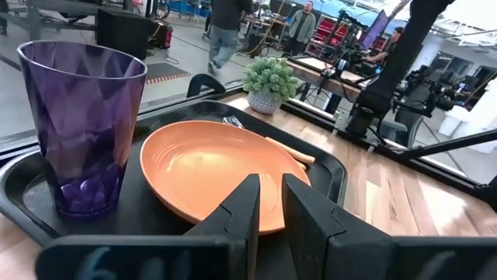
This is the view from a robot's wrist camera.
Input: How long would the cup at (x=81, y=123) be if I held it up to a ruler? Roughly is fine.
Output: 0.17 metres
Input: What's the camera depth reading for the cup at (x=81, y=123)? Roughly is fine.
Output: 0.20 metres
